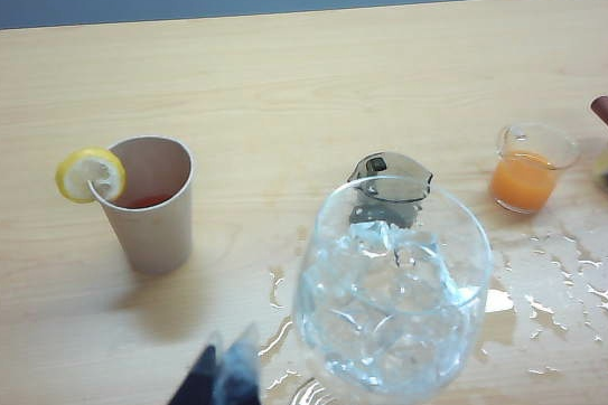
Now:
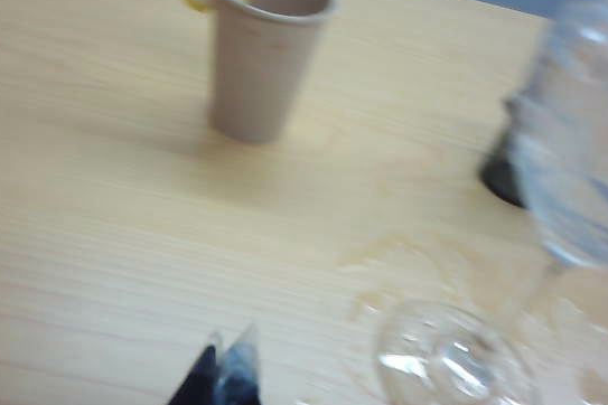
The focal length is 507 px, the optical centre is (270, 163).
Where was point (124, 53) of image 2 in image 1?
[44, 217]
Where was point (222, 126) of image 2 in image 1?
[141, 268]
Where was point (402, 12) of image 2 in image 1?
[274, 56]
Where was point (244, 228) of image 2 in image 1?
[179, 363]
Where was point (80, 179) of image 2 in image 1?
[44, 370]
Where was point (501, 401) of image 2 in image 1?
out of view
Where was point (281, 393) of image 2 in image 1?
out of view
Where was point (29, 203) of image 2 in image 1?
out of view
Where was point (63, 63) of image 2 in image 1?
out of view
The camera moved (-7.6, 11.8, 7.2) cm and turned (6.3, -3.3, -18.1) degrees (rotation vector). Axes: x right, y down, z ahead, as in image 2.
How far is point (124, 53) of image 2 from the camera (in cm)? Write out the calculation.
Same point in image 1: (44, 217)
Lens distortion: small
Corrected for the turn = (44, 217) rotated by (-6.3, 3.3, 18.1) degrees = (62, 203)
Shift in y = 203 − 53 = 150 px
Pixels from centre = 203 − 163 = 40 px
Depth = (focal length × move down − pixels from centre × move ahead) ÷ shift = (507 × 11.8 − 40 × 7.2) ÷ 150 = (5982.6 − 288) ÷ 150 = 5694.6 ÷ 150 = 38.0 cm
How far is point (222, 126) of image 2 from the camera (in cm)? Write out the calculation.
Same point in image 1: (141, 268)
Lens distortion: small
Corrected for the turn = (141, 268) rotated by (-6.3, 3.3, 18.1) degrees = (133, 283)
Shift in y = 283 − 126 = 157 px
Pixels from centre = 283 − 163 = 120 px
Depth = (focal length × move down − pixels from centre × move ahead) ÷ shift = (507 × 11.8 − 120 × 7.2) ÷ 157 = (5982.6 − 864) ÷ 157 = 5118.6 ÷ 157 = 32.6 cm
